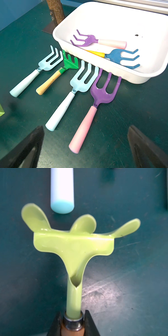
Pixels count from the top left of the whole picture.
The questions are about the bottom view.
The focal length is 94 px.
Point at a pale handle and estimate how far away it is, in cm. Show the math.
Position in the image: (62, 189)
Edges: (50, 191), (73, 191)
Span in the image = 73 - 50 = 23 px
Physical span ≈ 2.4 cm
Depth = focal length × physical span / span in the image = 94 × 2.4 / 23 = 9.8 cm
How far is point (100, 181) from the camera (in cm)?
12.1
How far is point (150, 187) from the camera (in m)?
0.132
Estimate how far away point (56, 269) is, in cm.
11.4
